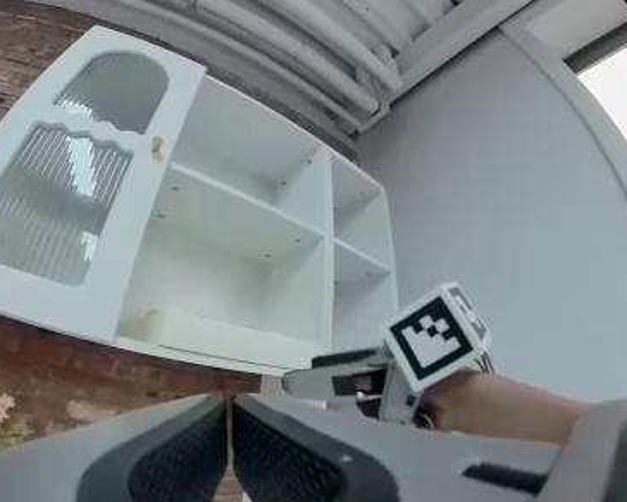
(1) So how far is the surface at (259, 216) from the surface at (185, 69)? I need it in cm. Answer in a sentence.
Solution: They're about 39.2 centimeters apart.
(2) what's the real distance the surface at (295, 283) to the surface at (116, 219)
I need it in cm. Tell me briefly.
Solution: approx 44.8 centimeters
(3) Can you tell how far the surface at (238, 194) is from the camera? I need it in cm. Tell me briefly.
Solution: 49.0 centimeters or so.
